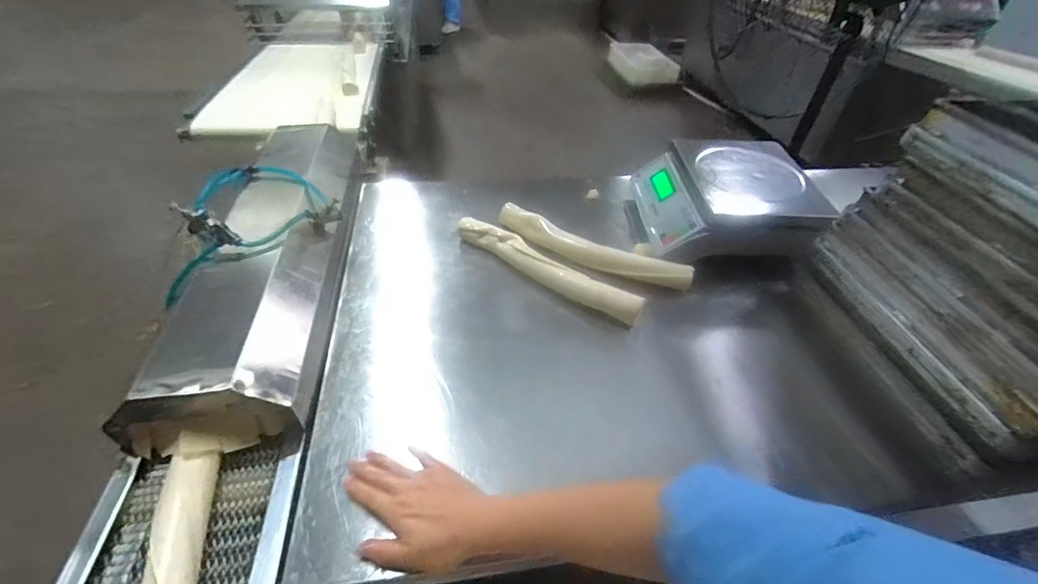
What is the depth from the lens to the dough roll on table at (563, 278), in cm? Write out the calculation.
Edges: (458, 225), (639, 315)
Actual size parallel to the image plane ≈ 36.1 cm
Size in pixels = sqrt((639 - 458)^2 + (315 - 225)^2) = 202 px
Focal length ≈ 450 px
Distance from the camera = focal length * actual size / size in pixels = 450 * 36.1 / 202 = 80.4 cm
